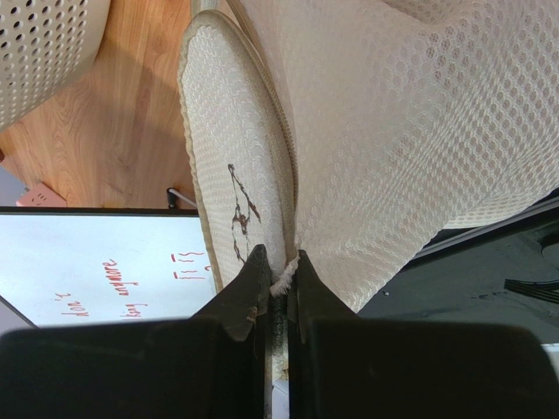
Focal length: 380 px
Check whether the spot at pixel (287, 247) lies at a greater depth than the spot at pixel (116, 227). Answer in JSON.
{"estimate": false}
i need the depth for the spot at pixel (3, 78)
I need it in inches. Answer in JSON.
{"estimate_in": 9.5}
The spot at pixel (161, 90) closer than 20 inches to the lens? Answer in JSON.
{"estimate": true}
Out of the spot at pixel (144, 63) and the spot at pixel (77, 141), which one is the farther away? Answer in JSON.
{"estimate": "spot at pixel (77, 141)"}
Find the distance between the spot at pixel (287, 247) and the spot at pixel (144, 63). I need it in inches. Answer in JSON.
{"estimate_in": 10.8}
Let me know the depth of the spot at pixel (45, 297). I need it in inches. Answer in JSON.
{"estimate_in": 17.2}
